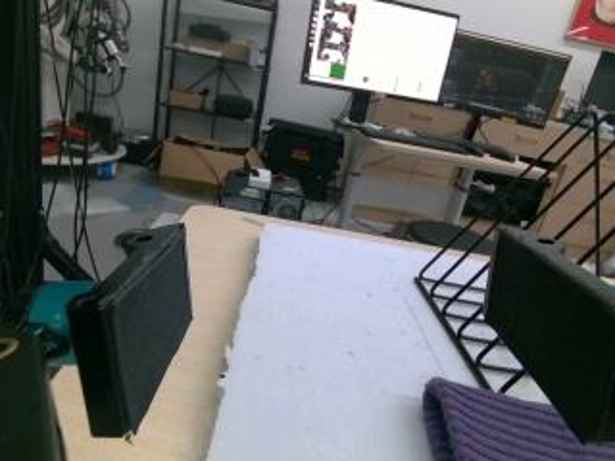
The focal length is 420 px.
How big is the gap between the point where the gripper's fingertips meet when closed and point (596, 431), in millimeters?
65

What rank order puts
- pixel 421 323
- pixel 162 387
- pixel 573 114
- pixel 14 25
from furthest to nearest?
pixel 573 114 > pixel 14 25 > pixel 421 323 > pixel 162 387

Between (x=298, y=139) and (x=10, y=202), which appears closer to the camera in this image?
(x=10, y=202)

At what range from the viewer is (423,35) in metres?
1.713

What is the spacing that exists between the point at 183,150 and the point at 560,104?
7.782ft

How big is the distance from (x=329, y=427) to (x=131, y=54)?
10.730 feet

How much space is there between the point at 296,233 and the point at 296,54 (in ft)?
9.321

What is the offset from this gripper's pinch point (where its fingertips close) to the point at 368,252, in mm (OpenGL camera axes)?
(57, -16, -332)

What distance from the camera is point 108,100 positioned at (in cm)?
299.6

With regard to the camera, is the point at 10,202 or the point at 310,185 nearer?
the point at 10,202

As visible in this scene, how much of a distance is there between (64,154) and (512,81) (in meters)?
2.328

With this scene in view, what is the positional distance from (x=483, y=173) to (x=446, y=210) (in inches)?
34.32

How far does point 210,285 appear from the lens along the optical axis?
0.345 meters

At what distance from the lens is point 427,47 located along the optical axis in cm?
173.2

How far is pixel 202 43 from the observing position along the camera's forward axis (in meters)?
2.865

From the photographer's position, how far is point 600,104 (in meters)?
2.970

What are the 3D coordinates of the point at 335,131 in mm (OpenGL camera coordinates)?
(192, 690, -2916)

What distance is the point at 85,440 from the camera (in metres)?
0.189

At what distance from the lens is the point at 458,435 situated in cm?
19.2

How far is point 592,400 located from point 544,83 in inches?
85.66

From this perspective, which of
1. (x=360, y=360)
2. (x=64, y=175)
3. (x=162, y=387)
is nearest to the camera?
(x=162, y=387)

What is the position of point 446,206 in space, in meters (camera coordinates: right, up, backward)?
(0.716, 0.124, -2.165)

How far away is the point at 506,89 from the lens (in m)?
1.890

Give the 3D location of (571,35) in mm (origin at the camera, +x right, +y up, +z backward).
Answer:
(1901, 1405, -3023)

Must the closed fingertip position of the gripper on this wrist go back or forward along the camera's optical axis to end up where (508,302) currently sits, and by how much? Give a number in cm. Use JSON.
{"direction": "back", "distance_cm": 1.9}

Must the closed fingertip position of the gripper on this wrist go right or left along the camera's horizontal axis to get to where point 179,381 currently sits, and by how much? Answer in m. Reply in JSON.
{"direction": "left", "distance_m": 0.080}

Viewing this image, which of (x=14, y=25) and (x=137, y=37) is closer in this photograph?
(x=14, y=25)
